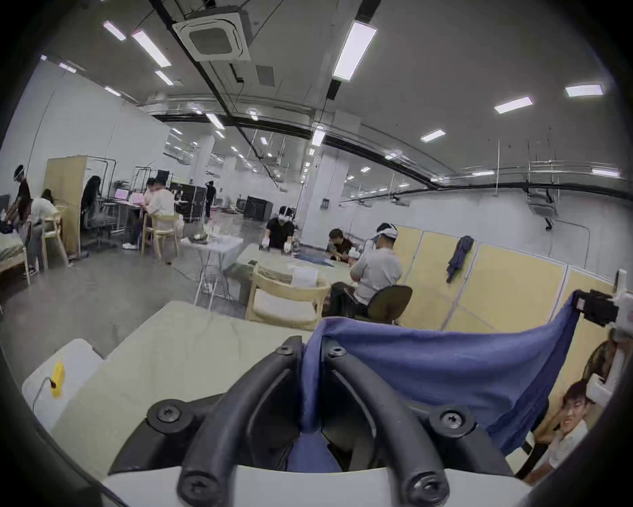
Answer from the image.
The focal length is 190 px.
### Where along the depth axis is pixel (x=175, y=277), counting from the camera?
It's about 2.051 metres away.

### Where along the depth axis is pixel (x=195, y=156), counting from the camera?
It's about 5.830 metres away.

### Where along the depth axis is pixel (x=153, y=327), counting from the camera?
It's about 0.648 metres away.

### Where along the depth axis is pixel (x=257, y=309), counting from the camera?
It's about 1.239 metres away.

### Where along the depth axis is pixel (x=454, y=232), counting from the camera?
It's about 5.929 metres away.

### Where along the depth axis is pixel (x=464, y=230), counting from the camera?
It's about 5.537 metres away.

